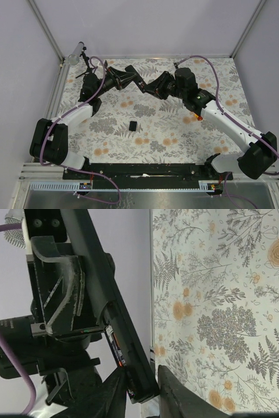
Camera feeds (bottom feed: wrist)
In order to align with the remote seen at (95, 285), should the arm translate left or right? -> Left.
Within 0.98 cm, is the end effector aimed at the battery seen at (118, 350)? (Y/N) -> N.
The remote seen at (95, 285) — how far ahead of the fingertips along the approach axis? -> 1.4 in.
